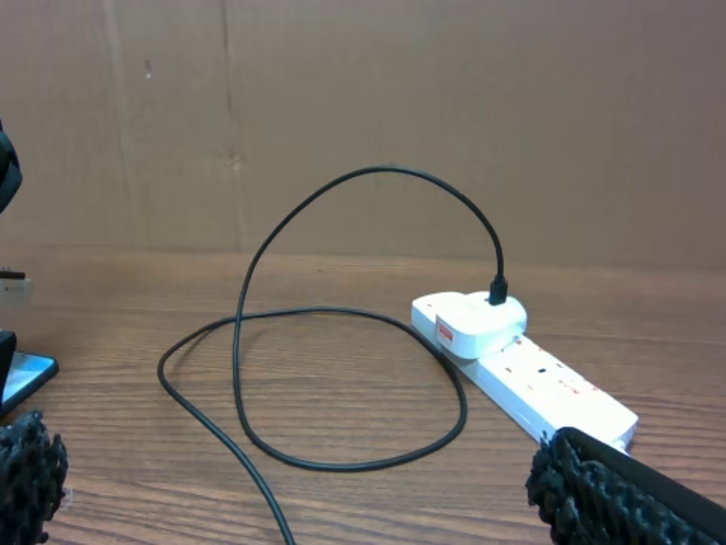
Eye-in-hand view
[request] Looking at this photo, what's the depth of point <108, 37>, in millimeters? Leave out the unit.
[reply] 540
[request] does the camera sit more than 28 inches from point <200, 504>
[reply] no
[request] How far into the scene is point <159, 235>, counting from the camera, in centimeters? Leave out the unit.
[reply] 63.8
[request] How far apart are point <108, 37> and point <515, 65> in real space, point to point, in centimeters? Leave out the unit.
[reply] 46.2
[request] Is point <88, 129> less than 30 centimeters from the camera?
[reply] no
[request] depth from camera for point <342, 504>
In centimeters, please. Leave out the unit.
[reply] 30.0
